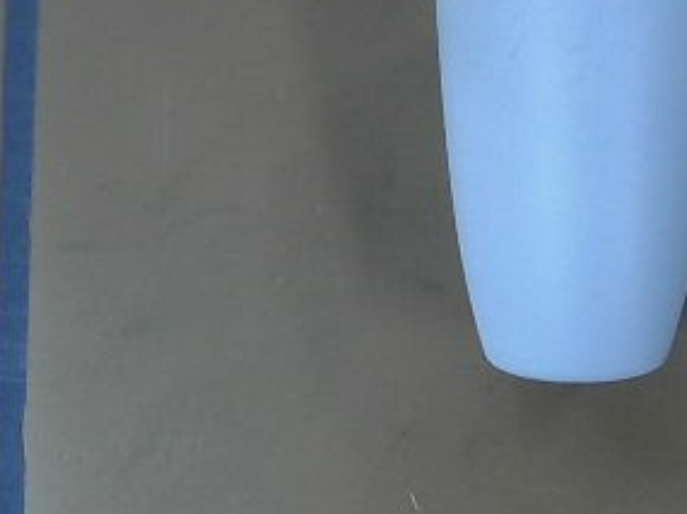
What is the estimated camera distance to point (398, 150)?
353 millimetres

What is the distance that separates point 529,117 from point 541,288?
0.045 m

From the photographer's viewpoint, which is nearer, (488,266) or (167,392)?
(488,266)

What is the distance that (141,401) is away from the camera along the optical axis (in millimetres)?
358

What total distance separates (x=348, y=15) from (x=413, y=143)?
0.043 metres

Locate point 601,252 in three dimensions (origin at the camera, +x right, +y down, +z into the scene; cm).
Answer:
(6.7, -0.1, 28.8)

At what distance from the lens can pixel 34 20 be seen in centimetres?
35.3

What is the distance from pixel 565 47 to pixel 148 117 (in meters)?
0.137

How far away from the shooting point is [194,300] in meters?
0.356

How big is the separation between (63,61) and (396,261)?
0.387 ft

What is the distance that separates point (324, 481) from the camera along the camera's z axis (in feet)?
1.176

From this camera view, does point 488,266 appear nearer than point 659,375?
Yes

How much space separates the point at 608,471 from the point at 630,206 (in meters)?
0.110

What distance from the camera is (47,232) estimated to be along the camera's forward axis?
0.356 meters

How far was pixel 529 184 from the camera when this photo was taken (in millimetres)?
290

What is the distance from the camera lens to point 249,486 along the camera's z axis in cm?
35.9

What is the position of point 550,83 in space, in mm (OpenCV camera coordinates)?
(52, -43, 282)

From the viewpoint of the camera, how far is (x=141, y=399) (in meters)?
0.358

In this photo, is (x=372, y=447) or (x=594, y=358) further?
(x=372, y=447)

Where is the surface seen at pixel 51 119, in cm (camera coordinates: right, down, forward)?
(-8.9, -4.1, 35.5)

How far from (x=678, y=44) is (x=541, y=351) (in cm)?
8.6
